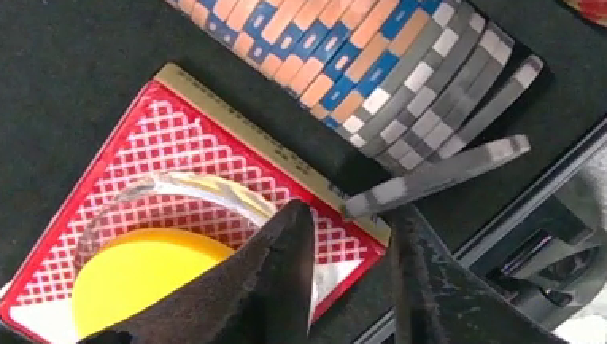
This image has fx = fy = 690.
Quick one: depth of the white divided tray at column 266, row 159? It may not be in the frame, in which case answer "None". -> None
Estimate how far from the lens the grey striped poker chip at column 437, row 177 is. It may not be in the frame, in which case answer "None". -> Roughly 13.3cm.
What distance is the spot at column 51, row 26 from the camera at? -> Roughly 15.8cm.
